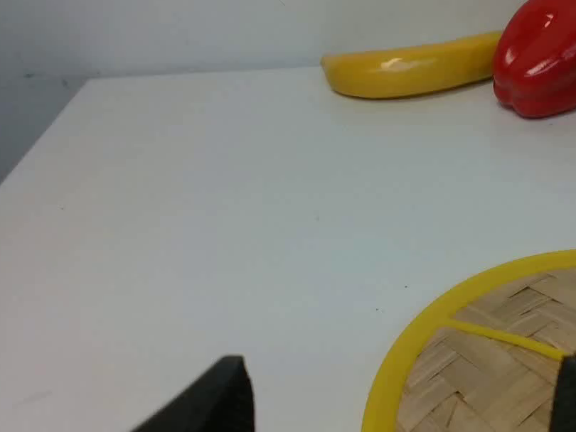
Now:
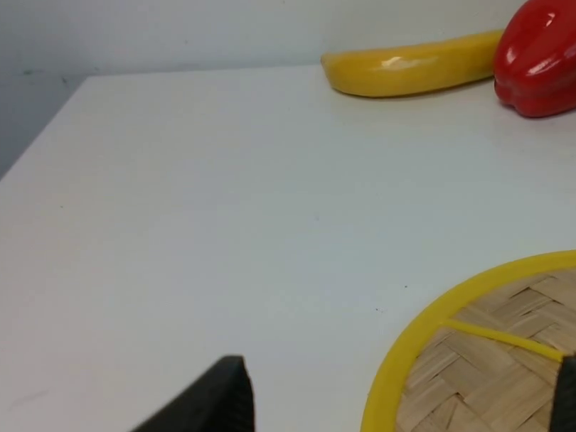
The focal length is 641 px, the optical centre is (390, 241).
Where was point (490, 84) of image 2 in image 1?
[489, 85]
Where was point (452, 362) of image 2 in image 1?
[452, 361]
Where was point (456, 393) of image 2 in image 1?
[456, 392]
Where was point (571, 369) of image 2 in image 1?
on the gripper
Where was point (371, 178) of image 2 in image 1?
[371, 179]
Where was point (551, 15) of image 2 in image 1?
[549, 17]
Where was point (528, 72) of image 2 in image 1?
[527, 73]
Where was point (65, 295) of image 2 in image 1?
[67, 297]
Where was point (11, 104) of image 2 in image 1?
[11, 106]
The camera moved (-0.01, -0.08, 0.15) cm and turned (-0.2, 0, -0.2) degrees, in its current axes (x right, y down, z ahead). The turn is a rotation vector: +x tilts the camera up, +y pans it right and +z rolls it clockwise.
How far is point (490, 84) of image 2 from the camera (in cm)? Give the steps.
Same point in image 1: (489, 85)
Lens distortion: small
With the camera's turn undone = (489, 85) rotated by (0.2, 0, 0.2) degrees = (490, 83)
Parallax in y = 83 − 84 = -1 px, too small to triangulate
Depth by eye ≈ 48.3 cm
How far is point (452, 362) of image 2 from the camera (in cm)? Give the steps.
Same point in image 1: (452, 361)
Lens distortion: small
With the camera's turn undone = (452, 361) rotated by (0.2, 0, 0.2) degrees = (452, 359)
Parallax in y = 359 − 362 = -3 px, too small to triangulate
Depth by eye ≈ 25.9 cm
